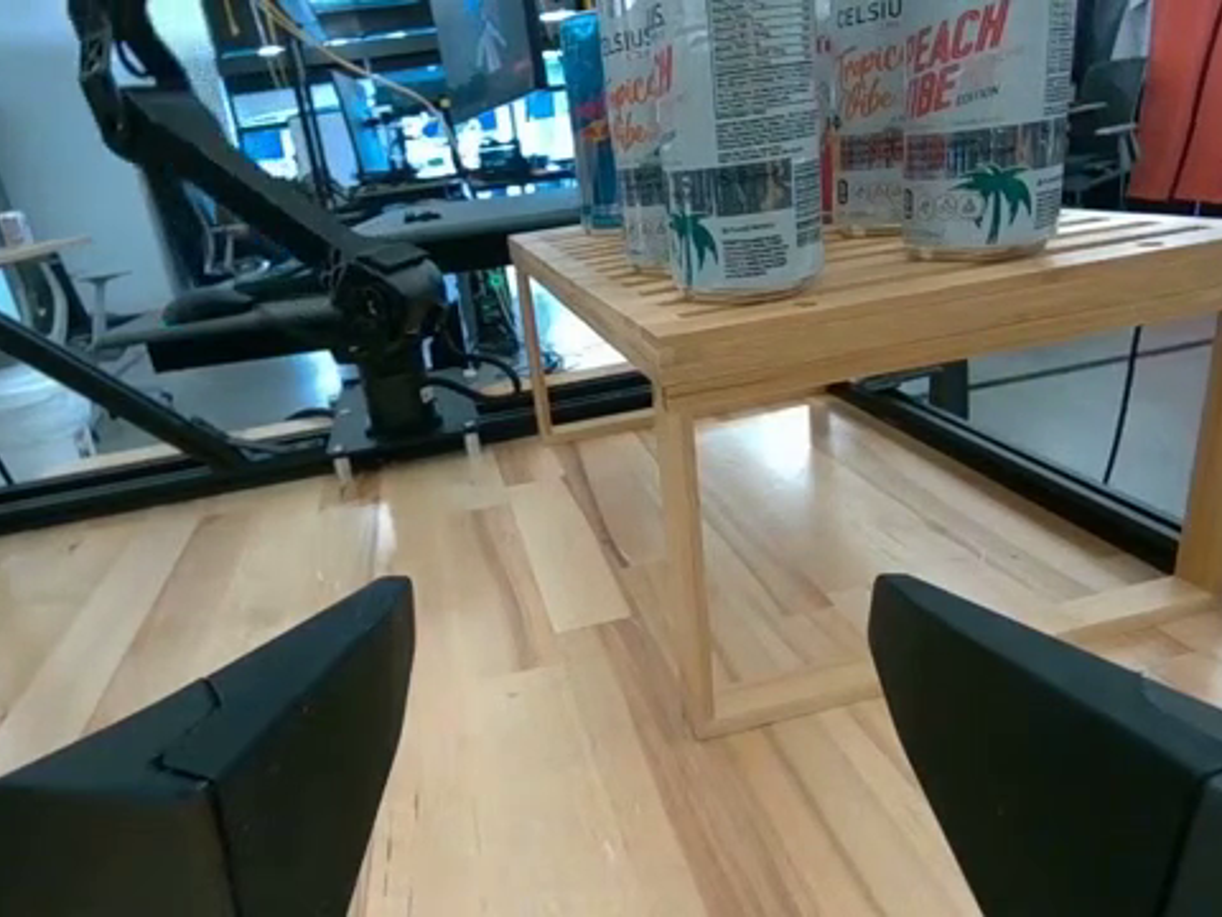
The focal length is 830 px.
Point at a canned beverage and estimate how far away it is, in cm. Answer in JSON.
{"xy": [576, 36], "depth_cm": 50.8}
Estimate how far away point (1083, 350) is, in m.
3.413
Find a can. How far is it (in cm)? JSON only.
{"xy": [991, 47], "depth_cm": 28.4}
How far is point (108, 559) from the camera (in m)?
0.586
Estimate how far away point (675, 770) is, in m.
0.322
